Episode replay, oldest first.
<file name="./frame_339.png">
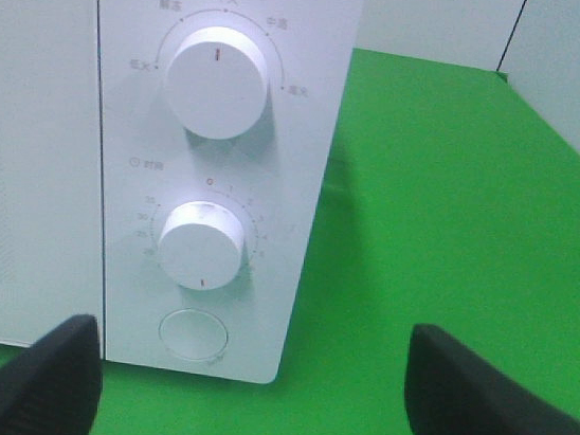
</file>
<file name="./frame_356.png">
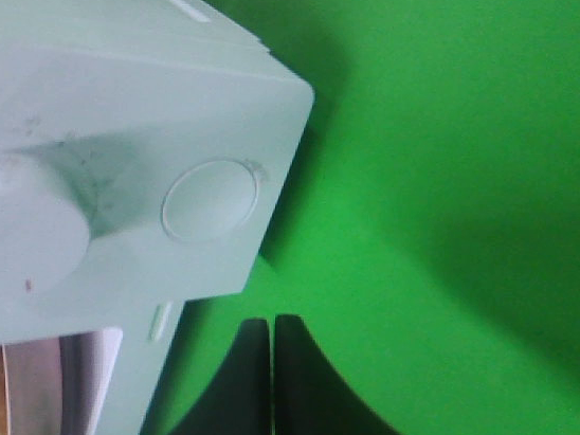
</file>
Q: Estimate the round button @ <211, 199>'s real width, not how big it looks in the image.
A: 3.3 centimetres
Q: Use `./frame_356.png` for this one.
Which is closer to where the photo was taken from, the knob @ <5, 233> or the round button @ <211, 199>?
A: The knob
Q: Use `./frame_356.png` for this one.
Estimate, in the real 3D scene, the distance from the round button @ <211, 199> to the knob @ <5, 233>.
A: 6.3 centimetres
